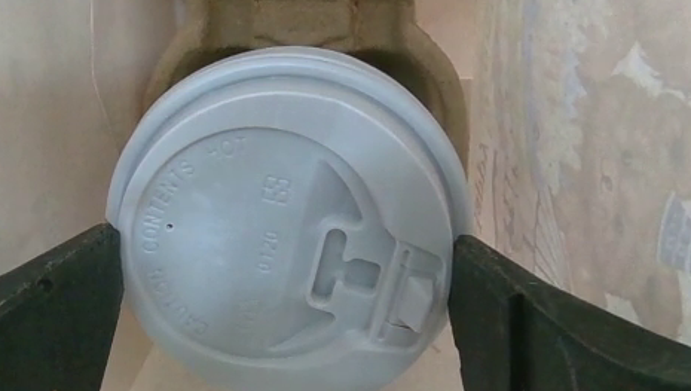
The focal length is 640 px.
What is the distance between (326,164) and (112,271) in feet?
0.174

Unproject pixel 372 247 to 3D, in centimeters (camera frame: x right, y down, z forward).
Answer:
(0.6, 1.2, 14.5)

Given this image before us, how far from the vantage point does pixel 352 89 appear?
0.145 m

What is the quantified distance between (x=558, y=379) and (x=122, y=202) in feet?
0.331

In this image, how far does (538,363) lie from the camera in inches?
3.58

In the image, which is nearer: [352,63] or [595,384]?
[595,384]

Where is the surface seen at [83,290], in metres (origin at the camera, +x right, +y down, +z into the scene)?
(-0.052, 0.019, 0.124)

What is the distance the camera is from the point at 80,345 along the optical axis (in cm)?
12.2

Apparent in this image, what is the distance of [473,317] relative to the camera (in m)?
0.125

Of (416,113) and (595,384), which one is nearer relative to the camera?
(595,384)

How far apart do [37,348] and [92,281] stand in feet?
0.088

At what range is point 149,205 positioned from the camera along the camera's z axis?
0.470ft

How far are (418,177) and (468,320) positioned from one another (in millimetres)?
33

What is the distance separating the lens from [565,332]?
8.8 centimetres

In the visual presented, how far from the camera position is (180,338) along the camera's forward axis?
149 mm

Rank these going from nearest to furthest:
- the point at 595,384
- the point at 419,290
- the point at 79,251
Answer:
the point at 595,384 → the point at 79,251 → the point at 419,290

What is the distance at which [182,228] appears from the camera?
14.4 centimetres

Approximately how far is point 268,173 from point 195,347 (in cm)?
4.5

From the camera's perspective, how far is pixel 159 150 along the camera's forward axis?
0.140 m

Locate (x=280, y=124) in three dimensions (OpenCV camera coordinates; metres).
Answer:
(-0.015, -0.016, 0.140)

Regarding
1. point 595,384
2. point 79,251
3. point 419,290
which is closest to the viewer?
point 595,384
